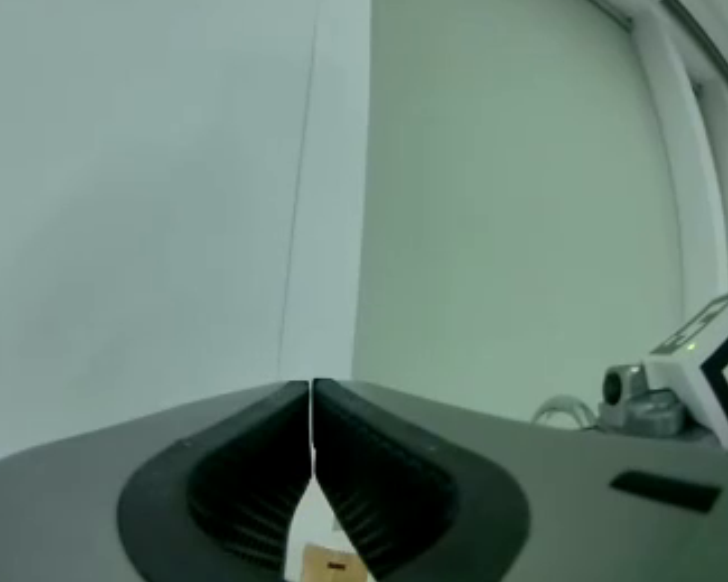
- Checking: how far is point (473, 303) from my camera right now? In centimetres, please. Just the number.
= 67.8
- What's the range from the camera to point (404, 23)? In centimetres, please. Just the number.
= 64.5
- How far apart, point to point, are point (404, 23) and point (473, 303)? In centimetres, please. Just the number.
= 65.7
